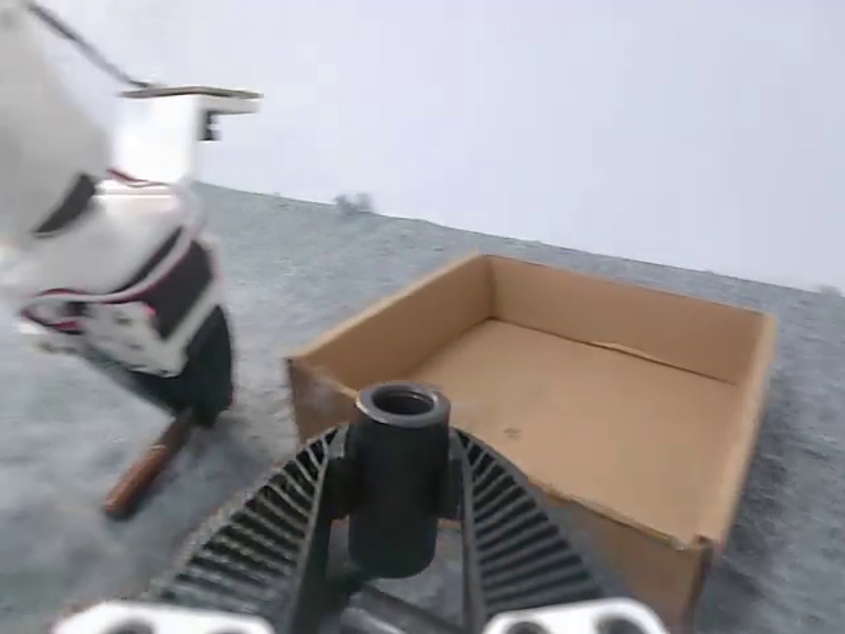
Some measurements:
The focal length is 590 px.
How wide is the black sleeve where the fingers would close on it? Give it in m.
My estimate is 0.019 m.
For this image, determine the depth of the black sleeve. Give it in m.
Looks like 0.112 m.
